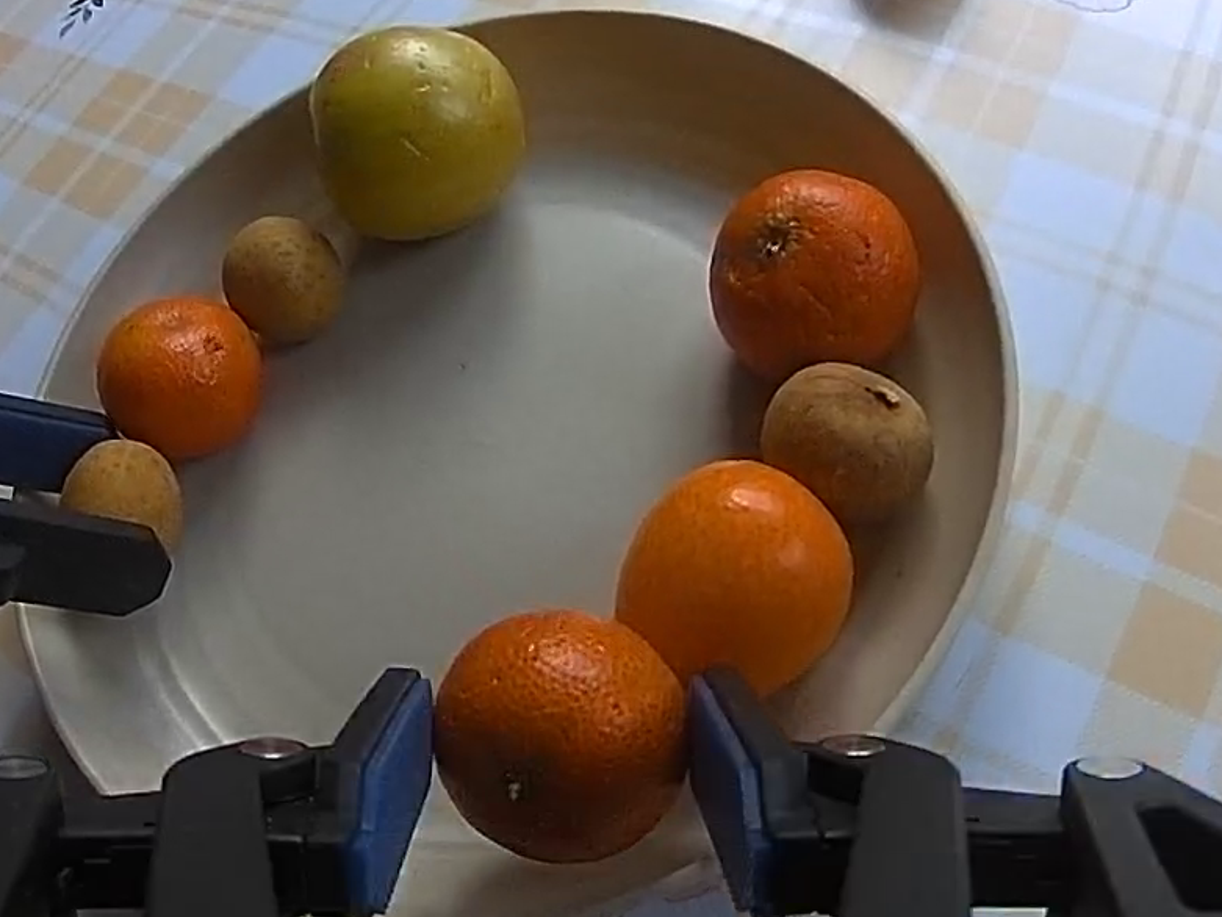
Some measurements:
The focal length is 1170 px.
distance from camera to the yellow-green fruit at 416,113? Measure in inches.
9.1

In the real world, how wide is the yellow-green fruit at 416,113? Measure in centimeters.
4.3

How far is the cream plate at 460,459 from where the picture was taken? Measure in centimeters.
23.1

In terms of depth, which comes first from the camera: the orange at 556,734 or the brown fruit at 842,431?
orange

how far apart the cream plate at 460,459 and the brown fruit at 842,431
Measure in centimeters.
8.0

